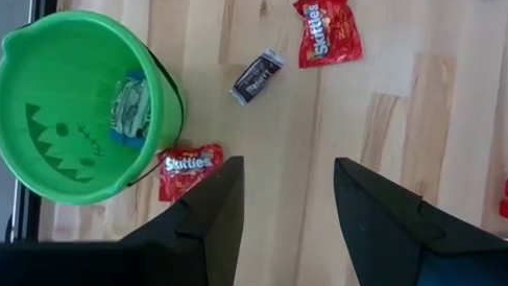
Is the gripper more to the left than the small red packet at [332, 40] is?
Yep.
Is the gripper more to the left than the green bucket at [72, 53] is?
Nope.
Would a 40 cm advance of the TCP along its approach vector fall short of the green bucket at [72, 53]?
Nope.
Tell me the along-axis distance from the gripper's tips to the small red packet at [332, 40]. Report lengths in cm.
27.8
